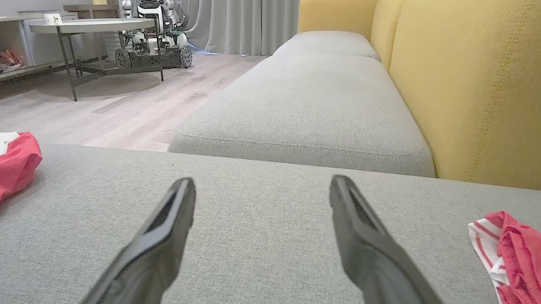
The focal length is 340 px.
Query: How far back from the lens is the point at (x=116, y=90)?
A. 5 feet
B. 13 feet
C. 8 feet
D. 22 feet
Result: C
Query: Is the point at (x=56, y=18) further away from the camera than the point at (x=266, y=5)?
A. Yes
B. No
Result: B
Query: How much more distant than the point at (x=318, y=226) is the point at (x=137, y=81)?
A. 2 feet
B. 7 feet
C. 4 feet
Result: B
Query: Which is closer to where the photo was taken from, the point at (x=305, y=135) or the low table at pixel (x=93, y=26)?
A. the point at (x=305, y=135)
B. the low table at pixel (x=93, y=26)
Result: A
